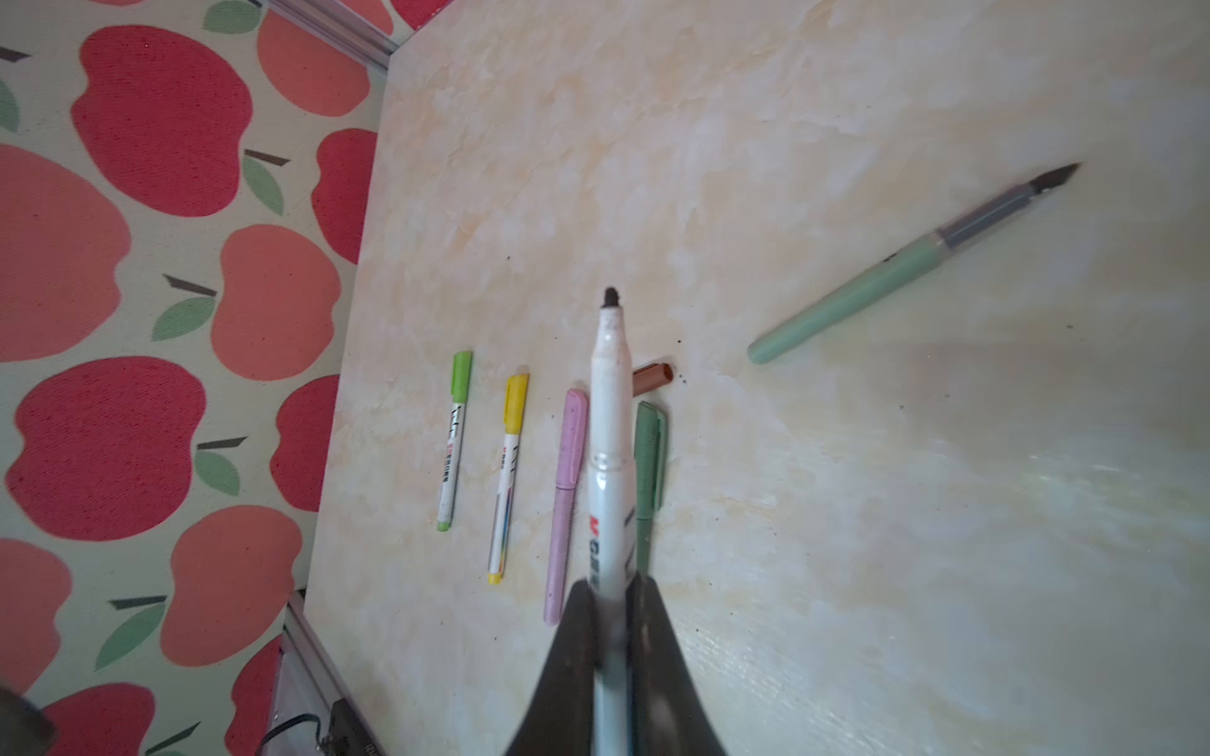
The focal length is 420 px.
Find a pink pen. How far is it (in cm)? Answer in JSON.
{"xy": [577, 400], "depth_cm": 26.4}
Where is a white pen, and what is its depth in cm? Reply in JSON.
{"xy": [611, 455], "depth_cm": 8.2}
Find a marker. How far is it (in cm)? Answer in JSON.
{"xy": [460, 384], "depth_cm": 35.7}
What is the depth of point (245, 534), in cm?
54.4
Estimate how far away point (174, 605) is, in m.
0.500
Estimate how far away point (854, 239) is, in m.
0.184
